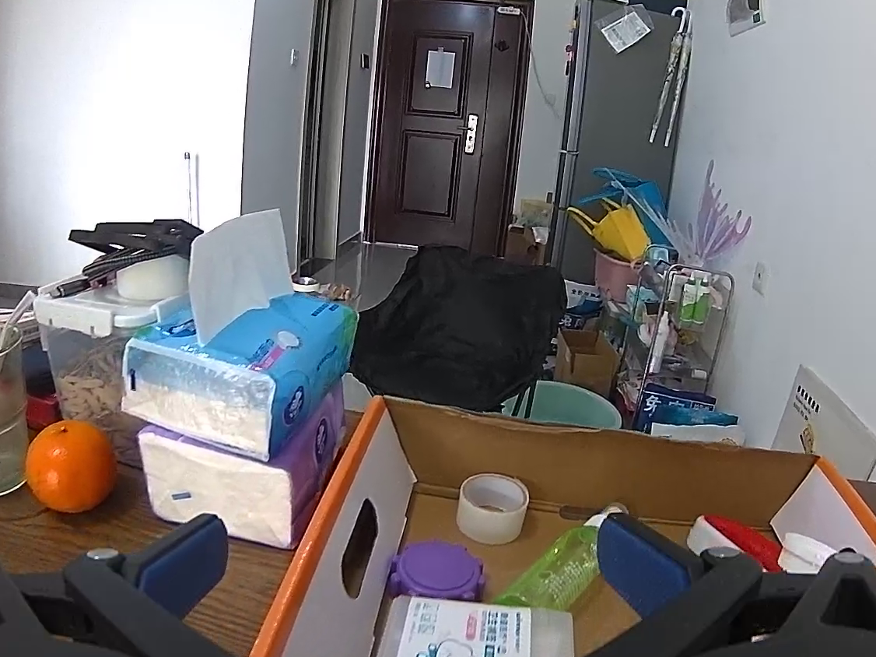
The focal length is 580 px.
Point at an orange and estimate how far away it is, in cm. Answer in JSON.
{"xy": [71, 465], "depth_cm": 31.6}
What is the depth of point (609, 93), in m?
2.47
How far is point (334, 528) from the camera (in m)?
0.26
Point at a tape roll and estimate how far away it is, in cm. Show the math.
Pixel: (493, 507)
Edge pixels: (458, 504), (525, 514)
Apparent size = √((525 - 458)² + (514 - 504)²) = 68 px
Real size ≈ 4.3 cm
Distance = focal length · real size / apparent size = 580 · 4.3 / 68 = 36.7 cm
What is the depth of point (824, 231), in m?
1.17
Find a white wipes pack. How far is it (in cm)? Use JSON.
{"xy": [474, 637], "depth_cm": 23.1}
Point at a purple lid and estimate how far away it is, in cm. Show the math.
Pixel: (437, 569)
Edge pixels: (390, 567), (483, 572)
Apparent size = √((483 - 390)² + (572 - 567)²) = 93 px
Real size ≈ 5.1 cm
Distance = focal length · real size / apparent size = 580 · 5.1 / 93 = 31.8 cm
